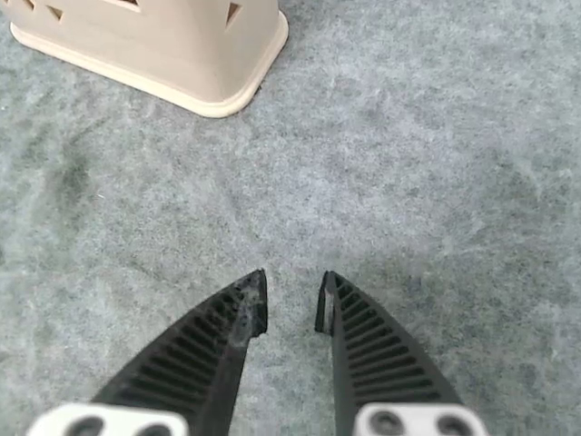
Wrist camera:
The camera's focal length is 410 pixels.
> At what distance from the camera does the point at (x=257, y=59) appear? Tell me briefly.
The distance from the camera to the point at (x=257, y=59) is 0.195 meters.
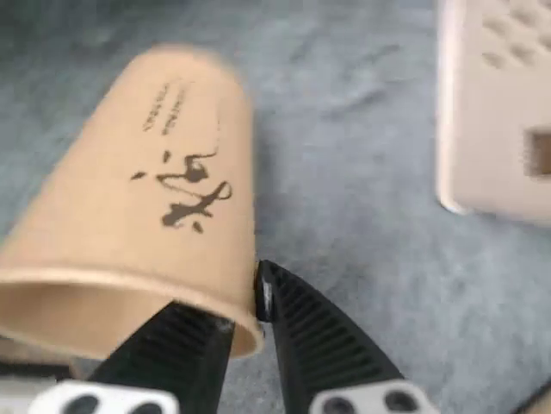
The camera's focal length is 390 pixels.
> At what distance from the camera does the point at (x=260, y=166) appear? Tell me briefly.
The distance from the camera to the point at (x=260, y=166) is 0.197 meters.
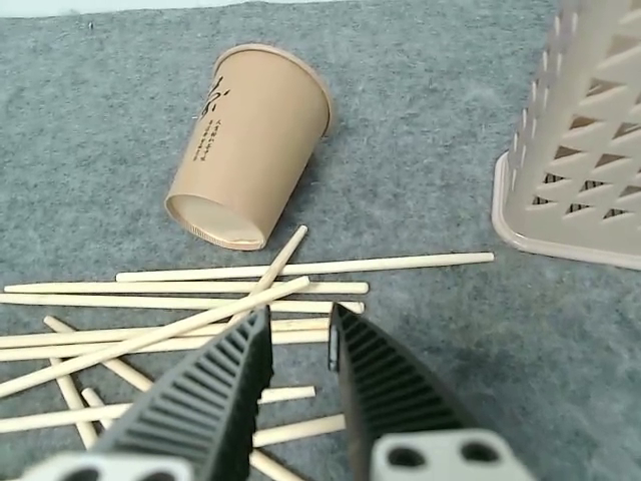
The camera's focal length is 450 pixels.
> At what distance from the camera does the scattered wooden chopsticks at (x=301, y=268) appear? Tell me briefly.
The distance from the camera to the scattered wooden chopsticks at (x=301, y=268) is 0.221 meters.
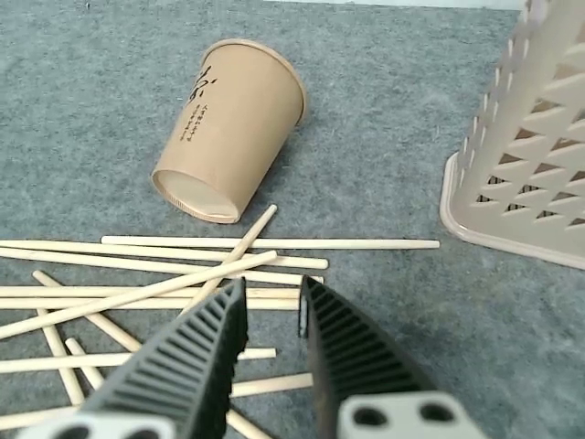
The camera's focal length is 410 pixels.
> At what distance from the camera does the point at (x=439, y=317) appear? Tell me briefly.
The distance from the camera to the point at (x=439, y=317) is 0.204 meters.
